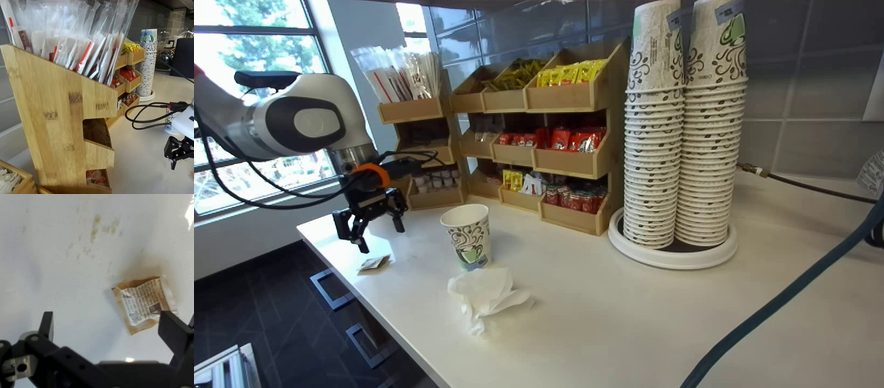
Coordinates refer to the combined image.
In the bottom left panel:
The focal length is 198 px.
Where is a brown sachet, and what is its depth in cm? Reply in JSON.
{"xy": [140, 304], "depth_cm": 18.0}
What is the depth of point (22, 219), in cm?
16.4
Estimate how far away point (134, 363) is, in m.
0.096
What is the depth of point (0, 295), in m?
0.182
